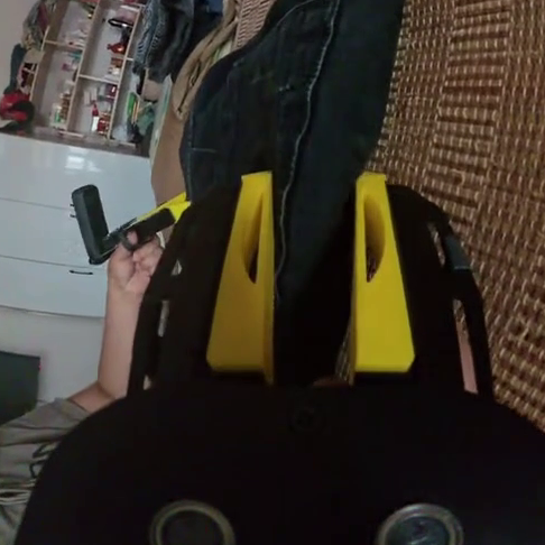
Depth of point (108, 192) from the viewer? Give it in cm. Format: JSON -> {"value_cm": 224.2}
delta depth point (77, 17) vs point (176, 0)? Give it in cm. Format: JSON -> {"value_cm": 152.3}
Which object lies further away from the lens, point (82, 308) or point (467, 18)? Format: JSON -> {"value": "point (82, 308)"}
